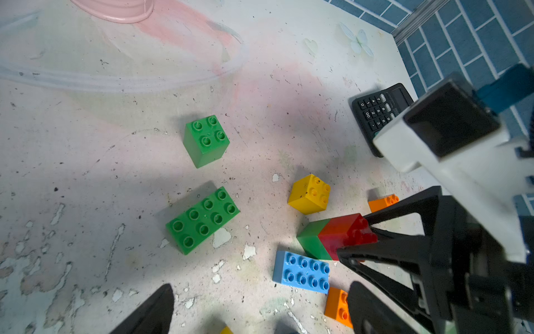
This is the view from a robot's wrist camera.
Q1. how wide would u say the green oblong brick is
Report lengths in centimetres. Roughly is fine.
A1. approximately 3cm

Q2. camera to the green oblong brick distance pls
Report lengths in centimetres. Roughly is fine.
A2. approximately 18cm

